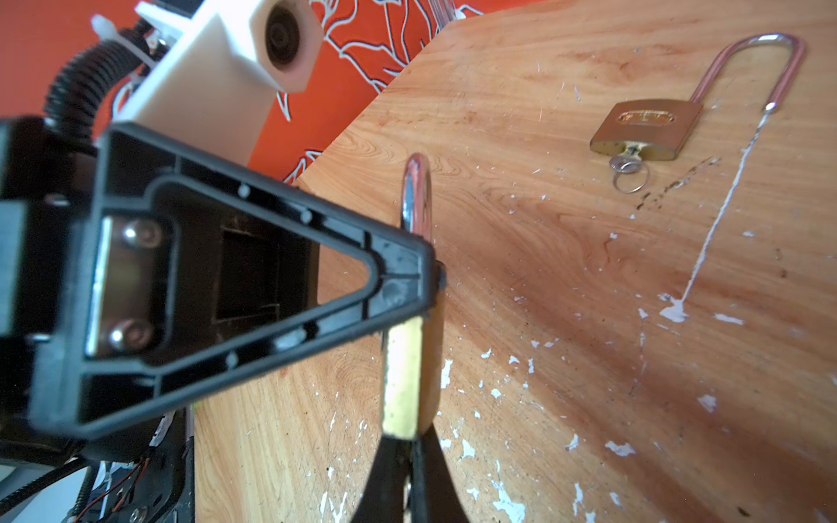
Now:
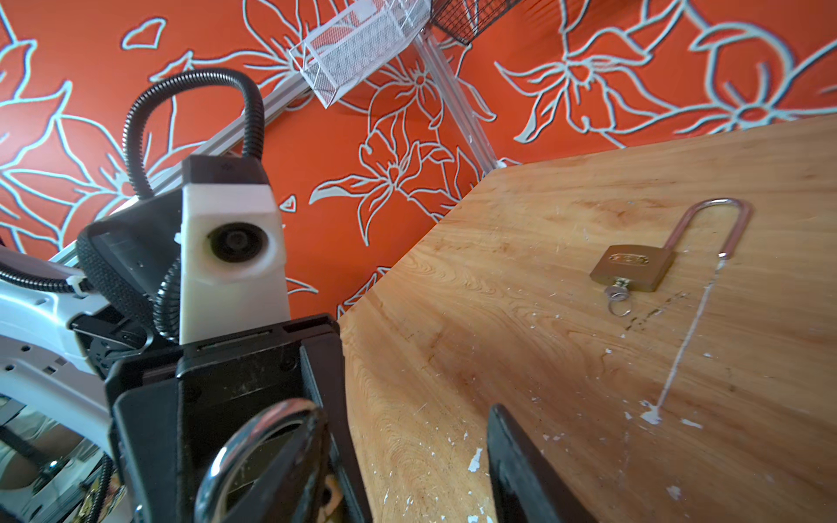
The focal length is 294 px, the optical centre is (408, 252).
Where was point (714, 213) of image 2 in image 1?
[752, 57]
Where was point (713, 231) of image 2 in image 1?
[751, 79]
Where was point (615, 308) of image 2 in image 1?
[622, 183]
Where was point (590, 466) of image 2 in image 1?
[594, 376]
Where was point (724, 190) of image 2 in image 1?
[766, 26]
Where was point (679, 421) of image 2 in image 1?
[712, 316]
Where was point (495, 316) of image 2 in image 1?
[461, 201]
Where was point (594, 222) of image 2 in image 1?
[588, 79]
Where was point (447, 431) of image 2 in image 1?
hidden
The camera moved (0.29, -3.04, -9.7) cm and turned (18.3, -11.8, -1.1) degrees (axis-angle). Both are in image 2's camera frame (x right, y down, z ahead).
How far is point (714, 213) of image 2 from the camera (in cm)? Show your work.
In image 1: (752, 57)
Lens distortion: small, but non-square pixels can throw off triangulation
Estimated depth ≈ 29.6 cm
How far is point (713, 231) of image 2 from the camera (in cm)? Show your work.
In image 1: (751, 79)
Lens distortion: small, but non-square pixels can throw off triangulation
Estimated depth ≈ 28.3 cm
